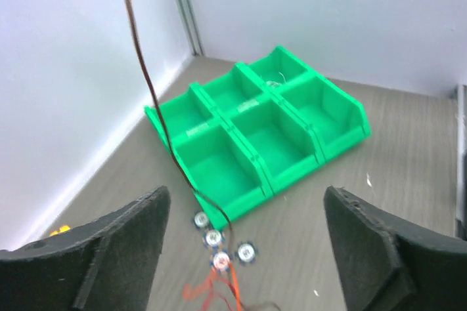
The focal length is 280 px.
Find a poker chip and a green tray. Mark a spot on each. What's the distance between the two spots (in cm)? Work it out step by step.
Poker chip: pixel (245, 252), depth ~ 48.3 cm
Green tray: pixel (261, 124), depth ~ 63.8 cm
Gap in the image plane ~ 23.9 cm
Depth gap = 63.8 - 48.3 = 15.5 cm
Total distance = sqrt(gap in the image plane**2 + depth gap**2) = sqrt(23.9**2 + 15.5**2) = 28.5 cm
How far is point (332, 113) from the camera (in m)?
0.64
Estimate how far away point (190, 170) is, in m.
0.60
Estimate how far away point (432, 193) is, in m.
0.52
